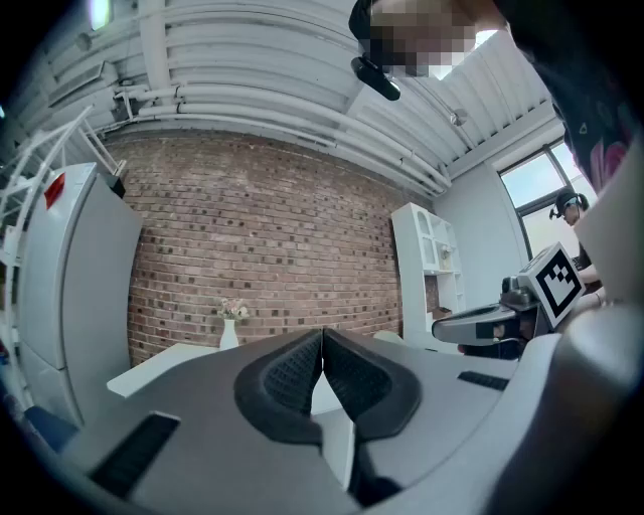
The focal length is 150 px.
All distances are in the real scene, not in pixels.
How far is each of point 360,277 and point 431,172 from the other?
1.873 meters

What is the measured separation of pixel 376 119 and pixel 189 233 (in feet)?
7.442

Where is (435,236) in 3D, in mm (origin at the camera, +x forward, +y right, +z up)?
(1488, 1292, 221)

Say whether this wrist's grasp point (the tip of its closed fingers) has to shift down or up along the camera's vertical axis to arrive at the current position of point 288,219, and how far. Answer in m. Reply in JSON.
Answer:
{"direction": "up", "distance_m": 0.347}

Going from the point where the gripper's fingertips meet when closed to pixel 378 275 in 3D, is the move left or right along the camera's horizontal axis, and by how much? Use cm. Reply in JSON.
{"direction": "right", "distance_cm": 55.0}

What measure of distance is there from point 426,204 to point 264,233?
267.1 centimetres

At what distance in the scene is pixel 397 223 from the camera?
1549mm

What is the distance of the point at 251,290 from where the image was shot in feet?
3.113

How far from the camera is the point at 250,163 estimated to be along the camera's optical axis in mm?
1172

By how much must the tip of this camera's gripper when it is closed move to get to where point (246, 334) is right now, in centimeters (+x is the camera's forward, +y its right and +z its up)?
(75.4, -49.6, -45.5)

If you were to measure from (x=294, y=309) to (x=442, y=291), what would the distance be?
186.8 centimetres

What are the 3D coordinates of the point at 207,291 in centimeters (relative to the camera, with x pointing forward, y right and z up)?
(83.6, -73.2, -22.6)

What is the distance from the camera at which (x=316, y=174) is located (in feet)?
4.704

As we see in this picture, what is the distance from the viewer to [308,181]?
1369mm

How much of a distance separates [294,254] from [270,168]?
0.845 metres

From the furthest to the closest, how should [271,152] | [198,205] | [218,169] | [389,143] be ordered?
[389,143], [271,152], [218,169], [198,205]

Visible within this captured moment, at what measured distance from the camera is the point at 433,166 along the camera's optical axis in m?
2.101

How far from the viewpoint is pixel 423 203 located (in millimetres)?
2242

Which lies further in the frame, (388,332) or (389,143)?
(389,143)

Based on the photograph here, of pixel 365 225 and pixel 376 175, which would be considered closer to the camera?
pixel 365 225

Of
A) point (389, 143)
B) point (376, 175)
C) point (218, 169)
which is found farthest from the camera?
point (376, 175)

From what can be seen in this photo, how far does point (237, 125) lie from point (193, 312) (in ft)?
5.759

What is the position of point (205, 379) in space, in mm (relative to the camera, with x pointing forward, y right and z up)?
(42, -47, -50)

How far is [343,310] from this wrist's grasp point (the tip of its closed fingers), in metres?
1.149

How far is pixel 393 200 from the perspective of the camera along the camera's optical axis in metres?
1.862

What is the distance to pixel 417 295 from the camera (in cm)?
123.6
